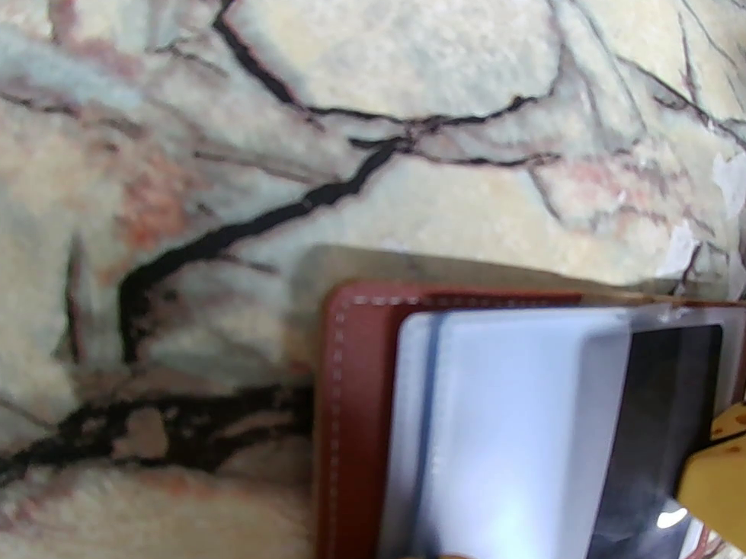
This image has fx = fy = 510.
**Determine whether the gripper is lined up with the pale sleeve at (x=507, y=436) to a tolerance of 1.3 cm.**
no

**In gripper-forward terms, how far away is the pale sleeve at (x=507, y=436) from the tips? Answer in a sentence.**
The axial distance from the jaws to the pale sleeve at (x=507, y=436) is 1.1 cm.

